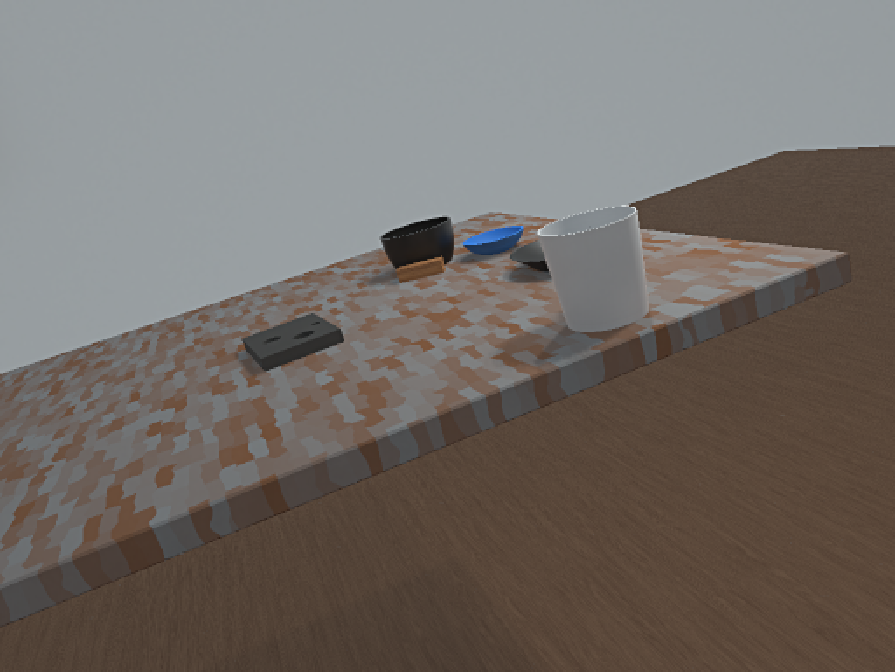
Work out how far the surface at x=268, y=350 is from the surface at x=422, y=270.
about 30.4 cm

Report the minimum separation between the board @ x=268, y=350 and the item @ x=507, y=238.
about 25.4 cm

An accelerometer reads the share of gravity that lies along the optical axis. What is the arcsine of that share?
about 16°

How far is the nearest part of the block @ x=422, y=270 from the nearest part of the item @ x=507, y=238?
about 3.8 cm

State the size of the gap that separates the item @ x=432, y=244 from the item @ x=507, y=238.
about 1.6 cm

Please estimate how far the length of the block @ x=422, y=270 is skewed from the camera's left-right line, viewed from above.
about 7°

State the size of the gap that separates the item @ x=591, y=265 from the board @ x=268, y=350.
about 28.3 cm

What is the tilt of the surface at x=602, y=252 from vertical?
about 4°

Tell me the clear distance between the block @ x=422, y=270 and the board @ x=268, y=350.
about 15.7 cm

